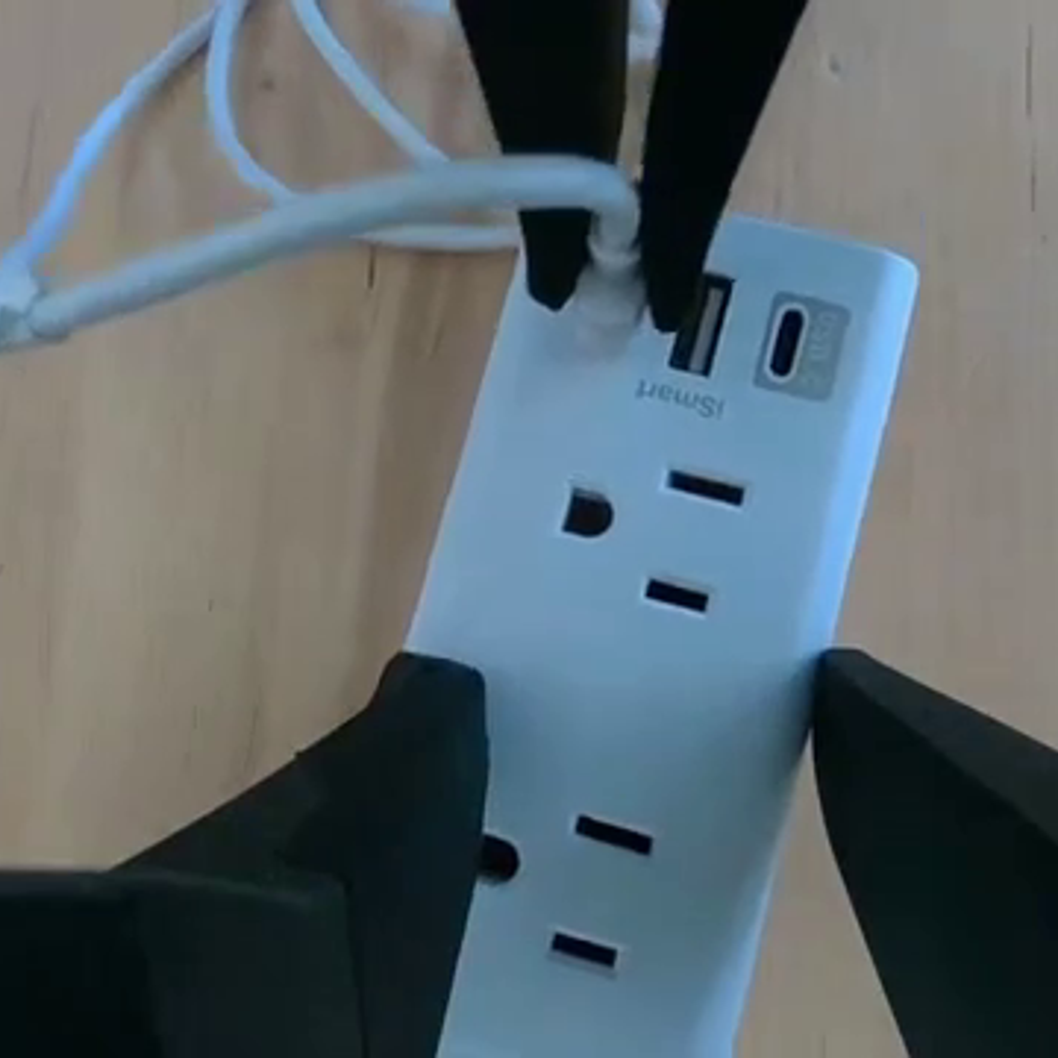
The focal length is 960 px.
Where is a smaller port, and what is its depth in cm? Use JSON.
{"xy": [789, 333], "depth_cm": 10.0}
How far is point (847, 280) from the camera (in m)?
0.10
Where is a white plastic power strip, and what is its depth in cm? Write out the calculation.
Position in the image: (645, 545)
Opposite edges: (423, 594), (805, 687)
Span in the image = sqrt((805 - 423)^2 + (687 - 594)^2) = 393 px
Real span ≈ 4.1 cm
Depth = focal length * real span / span in the image = 960 * 4.1 / 393 = 10.0 cm
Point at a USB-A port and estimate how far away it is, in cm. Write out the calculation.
Position in the image: (697, 342)
Opposite edges: (688, 373), (713, 273)
Span in the image = sqrt((713 - 688)^2 + (373 - 273)^2) = 103 px
Real span ≈ 1.1 cm
Depth = focal length * real span / span in the image = 960 * 1.1 / 103 = 10.3 cm
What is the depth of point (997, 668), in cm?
13.1
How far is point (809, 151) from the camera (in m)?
0.14
